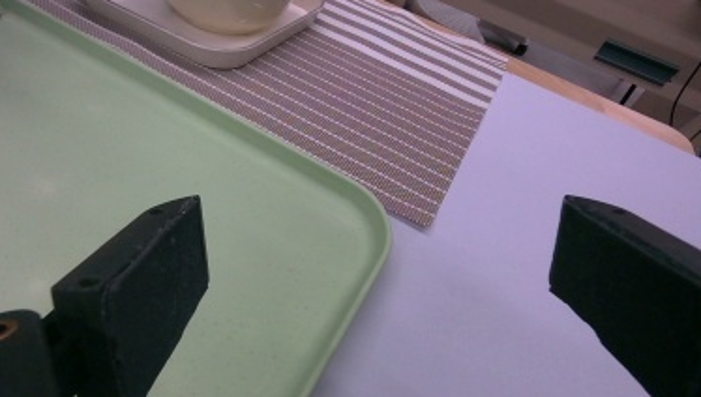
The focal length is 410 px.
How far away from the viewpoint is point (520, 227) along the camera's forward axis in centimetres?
23.9

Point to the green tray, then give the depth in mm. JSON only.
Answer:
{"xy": [89, 152], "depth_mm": 197}

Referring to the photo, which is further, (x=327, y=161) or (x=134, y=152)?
(x=327, y=161)

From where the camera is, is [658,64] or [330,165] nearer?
[330,165]

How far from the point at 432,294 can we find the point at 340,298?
0.045 meters

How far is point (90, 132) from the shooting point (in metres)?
0.206

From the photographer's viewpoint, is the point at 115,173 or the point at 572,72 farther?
the point at 572,72

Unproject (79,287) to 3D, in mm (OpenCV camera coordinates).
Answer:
(-41, 13, 61)

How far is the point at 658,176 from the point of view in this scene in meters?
0.314

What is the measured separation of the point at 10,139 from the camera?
0.624ft

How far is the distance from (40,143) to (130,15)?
12.1 centimetres

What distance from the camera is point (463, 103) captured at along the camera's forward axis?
320 mm

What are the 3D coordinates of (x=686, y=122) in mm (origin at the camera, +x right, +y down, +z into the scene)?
(997, -226, 1209)

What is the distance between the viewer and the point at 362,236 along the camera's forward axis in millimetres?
203

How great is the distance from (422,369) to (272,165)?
12.5cm

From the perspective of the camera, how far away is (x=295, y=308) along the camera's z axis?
0.169 metres

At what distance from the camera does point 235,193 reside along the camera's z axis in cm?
20.2

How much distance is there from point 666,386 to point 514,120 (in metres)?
0.279
